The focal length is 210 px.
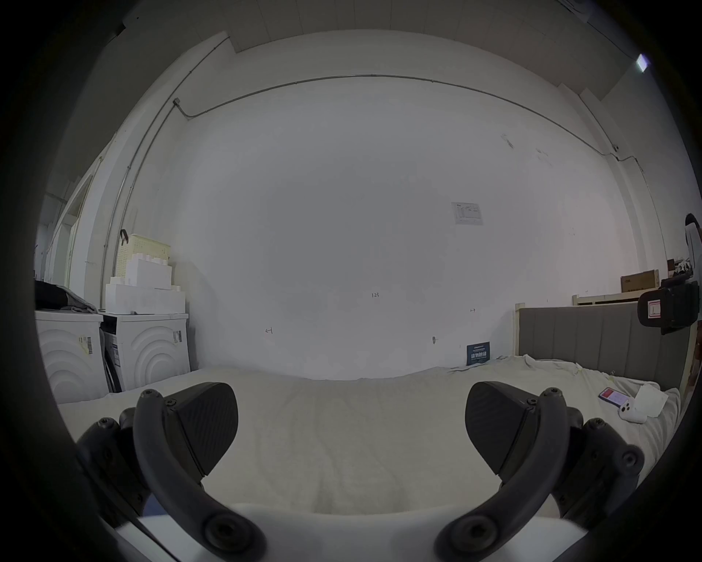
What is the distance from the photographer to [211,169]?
134.5 cm

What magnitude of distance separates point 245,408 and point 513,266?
1695 millimetres

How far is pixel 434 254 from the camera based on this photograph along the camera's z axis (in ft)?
3.863

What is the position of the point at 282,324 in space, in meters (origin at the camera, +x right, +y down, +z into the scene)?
(-0.408, 0.252, 1.164)

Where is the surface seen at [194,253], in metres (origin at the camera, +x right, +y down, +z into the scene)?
(-1.180, -0.215, 1.259)

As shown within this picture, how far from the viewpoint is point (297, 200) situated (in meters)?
1.255

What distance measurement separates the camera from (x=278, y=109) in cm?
139.2

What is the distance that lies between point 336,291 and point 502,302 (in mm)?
1073

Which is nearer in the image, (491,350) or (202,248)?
(491,350)

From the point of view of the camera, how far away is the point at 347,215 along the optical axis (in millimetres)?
1226

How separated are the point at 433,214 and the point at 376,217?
37.2 centimetres

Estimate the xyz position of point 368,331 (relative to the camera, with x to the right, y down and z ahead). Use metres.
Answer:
(0.094, 0.278, 1.136)

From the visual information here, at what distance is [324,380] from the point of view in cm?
102.2

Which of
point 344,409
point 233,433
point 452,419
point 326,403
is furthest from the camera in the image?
point 326,403

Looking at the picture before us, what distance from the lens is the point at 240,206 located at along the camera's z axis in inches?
50.21

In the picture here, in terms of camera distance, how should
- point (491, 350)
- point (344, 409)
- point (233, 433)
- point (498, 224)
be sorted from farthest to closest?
point (498, 224)
point (491, 350)
point (344, 409)
point (233, 433)

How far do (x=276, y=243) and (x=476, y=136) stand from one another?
1854 millimetres

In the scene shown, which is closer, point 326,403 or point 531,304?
point 326,403

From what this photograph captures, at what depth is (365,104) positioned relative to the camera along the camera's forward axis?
135.2cm

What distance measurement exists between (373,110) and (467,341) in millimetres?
1883

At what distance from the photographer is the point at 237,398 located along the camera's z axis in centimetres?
69.3

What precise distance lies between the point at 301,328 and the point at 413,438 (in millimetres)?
852

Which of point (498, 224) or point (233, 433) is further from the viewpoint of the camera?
point (498, 224)
